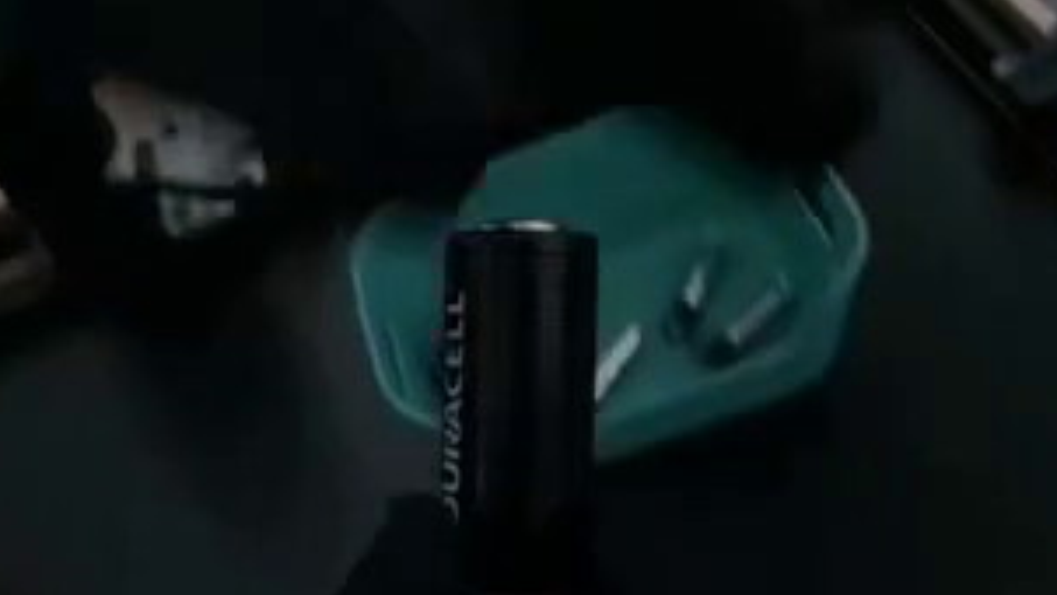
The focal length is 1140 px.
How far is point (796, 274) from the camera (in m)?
0.40
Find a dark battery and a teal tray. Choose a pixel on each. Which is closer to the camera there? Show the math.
Dark battery: pixel (519, 341), depth: about 10.7 cm
Teal tray: pixel (628, 180), depth: about 41.2 cm
Compare the depths: 10.7 < 41.2
Answer: dark battery
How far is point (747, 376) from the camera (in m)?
0.35
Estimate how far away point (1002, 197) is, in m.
0.40
